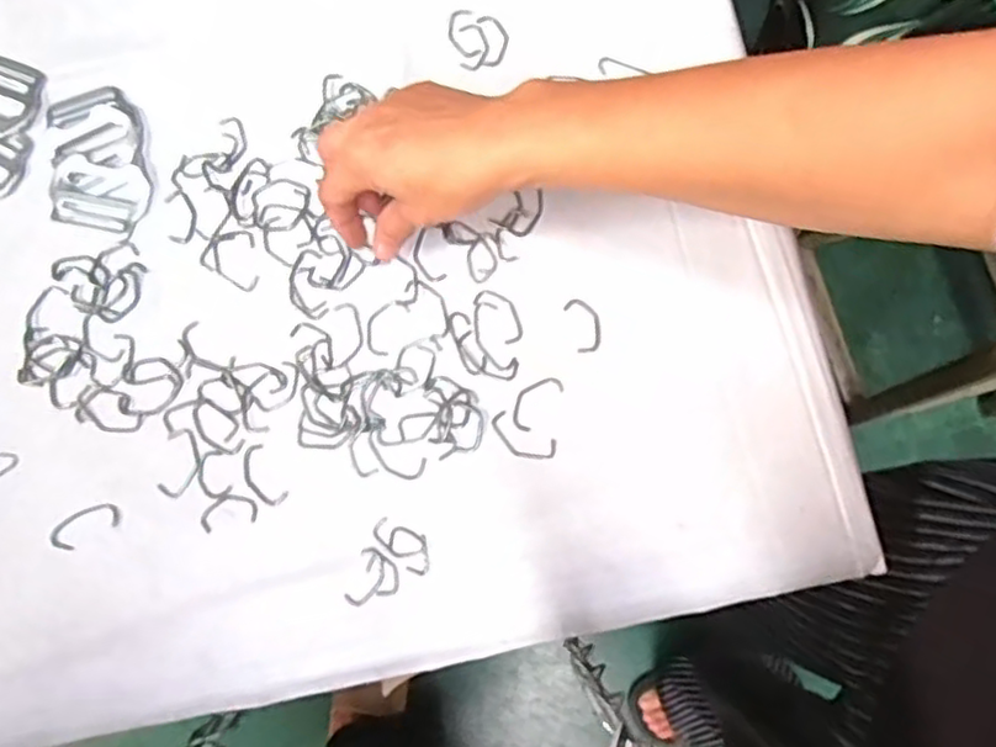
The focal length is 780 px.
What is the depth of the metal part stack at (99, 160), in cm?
46.8
